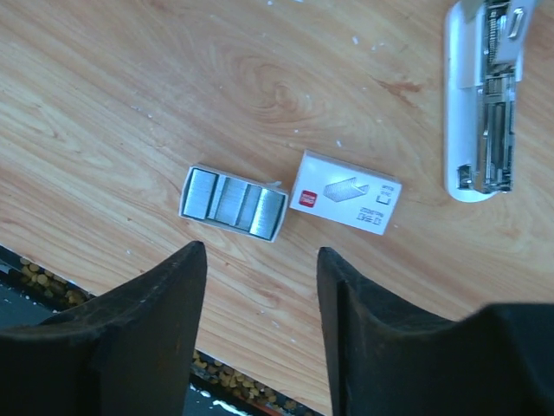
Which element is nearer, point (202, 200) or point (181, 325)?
point (181, 325)

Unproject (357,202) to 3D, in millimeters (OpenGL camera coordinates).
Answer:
(43, 3, -201)

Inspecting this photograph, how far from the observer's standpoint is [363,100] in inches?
8.01

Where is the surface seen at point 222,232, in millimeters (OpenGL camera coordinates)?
(-33, -15, -224)

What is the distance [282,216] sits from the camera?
205 millimetres

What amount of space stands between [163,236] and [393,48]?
0.168 meters

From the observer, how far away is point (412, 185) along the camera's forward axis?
215 mm

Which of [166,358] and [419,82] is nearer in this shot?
[166,358]

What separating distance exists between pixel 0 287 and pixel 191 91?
17.6 centimetres

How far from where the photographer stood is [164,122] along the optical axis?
0.207 metres

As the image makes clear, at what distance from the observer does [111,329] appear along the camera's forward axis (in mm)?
64

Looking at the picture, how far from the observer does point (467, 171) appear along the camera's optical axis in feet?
0.665

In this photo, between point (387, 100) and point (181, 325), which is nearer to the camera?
point (181, 325)

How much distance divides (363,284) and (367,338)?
0.114 feet

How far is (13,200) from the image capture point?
0.219 meters

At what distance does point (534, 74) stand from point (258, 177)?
6.31 inches

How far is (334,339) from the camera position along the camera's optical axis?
0.326ft

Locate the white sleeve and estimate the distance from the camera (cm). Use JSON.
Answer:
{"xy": [346, 192], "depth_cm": 19.9}
